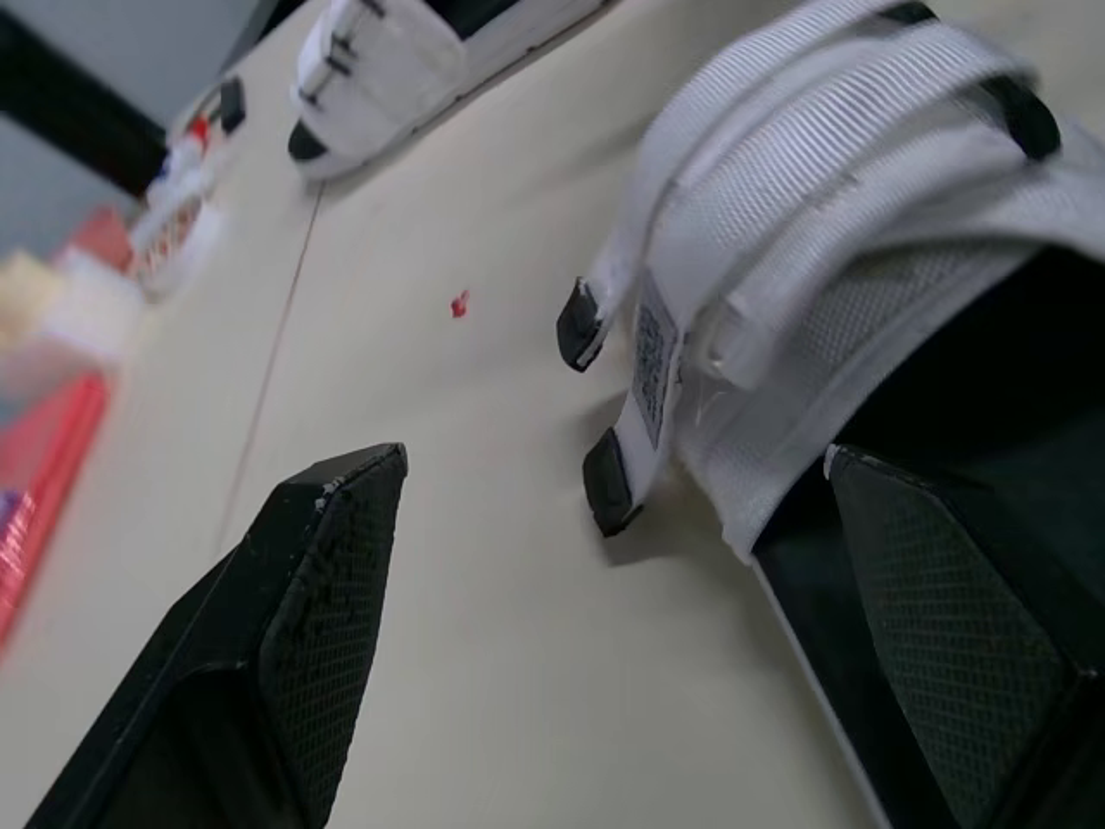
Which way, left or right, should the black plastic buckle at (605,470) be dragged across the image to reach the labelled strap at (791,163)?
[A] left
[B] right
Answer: [B] right
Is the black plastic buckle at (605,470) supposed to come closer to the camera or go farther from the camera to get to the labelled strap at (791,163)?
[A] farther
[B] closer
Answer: [B] closer
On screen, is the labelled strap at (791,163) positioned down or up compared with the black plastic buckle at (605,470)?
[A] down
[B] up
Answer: [B] up
